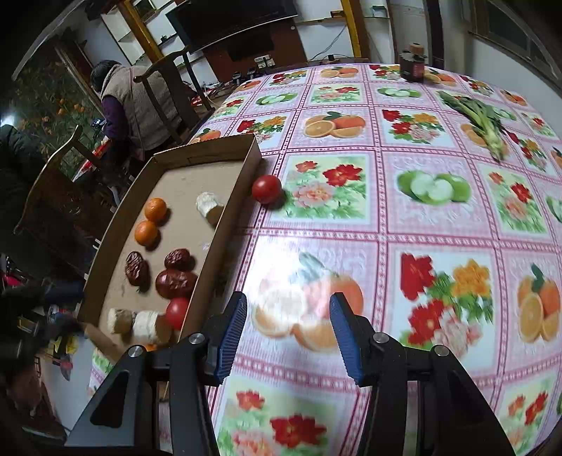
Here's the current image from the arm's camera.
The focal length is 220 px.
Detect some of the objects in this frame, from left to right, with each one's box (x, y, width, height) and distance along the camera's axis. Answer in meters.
1. cardboard box: [78, 135, 183, 218], 0.283 m
2. dried red date: [125, 251, 24, 35], 0.204 m
3. wooden chair: [133, 47, 82, 98], 0.825 m
4. small orange: [134, 220, 24, 27], 0.229 m
5. small orange: [144, 197, 23, 26], 0.245 m
6. dried red date: [155, 269, 42, 30], 0.182 m
7. dried red date: [164, 248, 27, 23], 0.204 m
8. red tomato: [165, 297, 24, 34], 0.169 m
9. red tomato: [251, 175, 31, 29], 0.214 m

